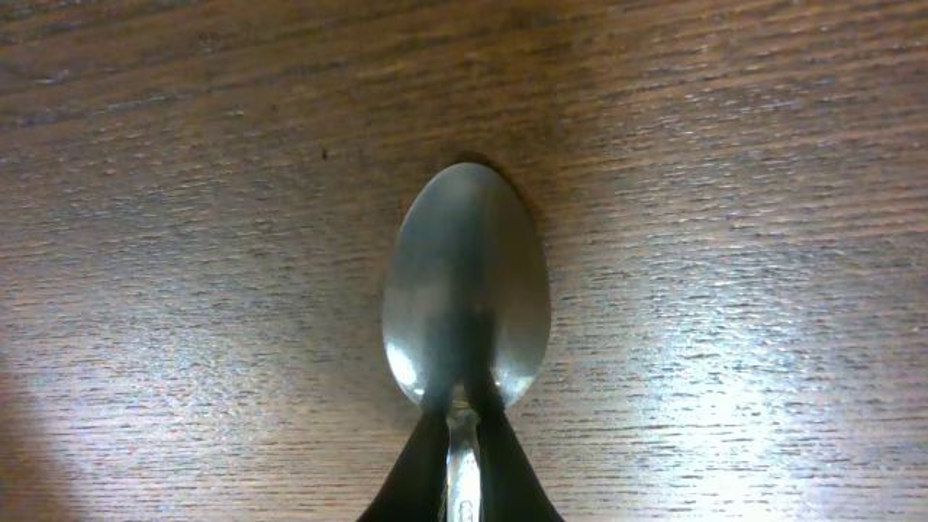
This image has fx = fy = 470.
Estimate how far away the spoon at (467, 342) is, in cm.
8.5
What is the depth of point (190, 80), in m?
0.07
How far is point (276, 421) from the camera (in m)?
0.10
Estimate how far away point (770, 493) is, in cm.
9.3
